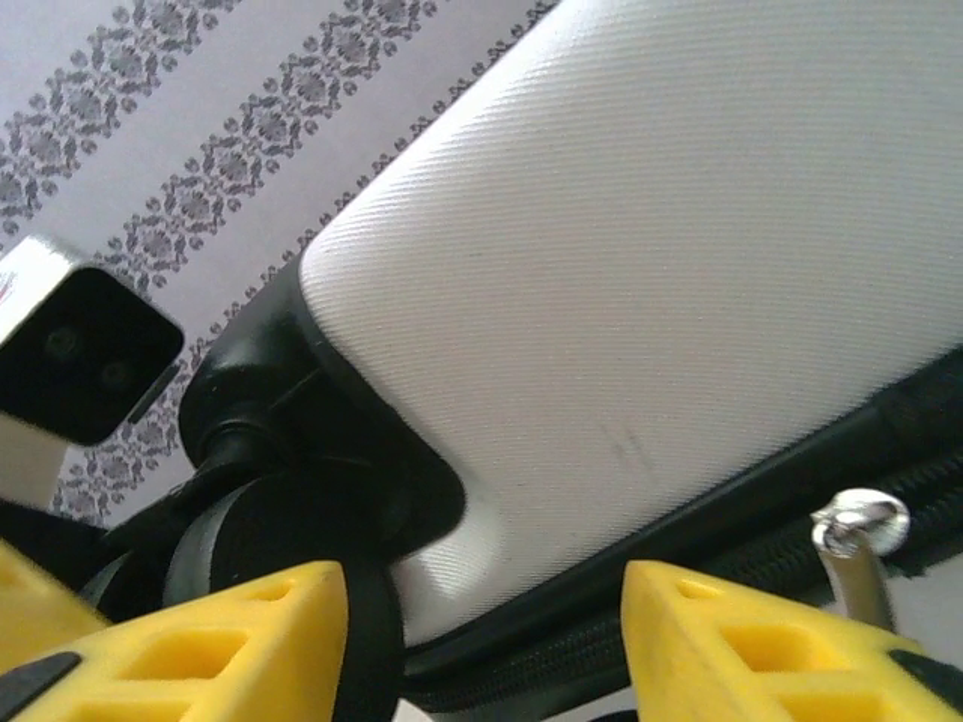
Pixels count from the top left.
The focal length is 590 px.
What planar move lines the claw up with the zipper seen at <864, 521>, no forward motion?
Go 6.7 cm to the right and 0.3 cm up.

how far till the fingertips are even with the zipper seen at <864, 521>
That'd be 1.2 cm.

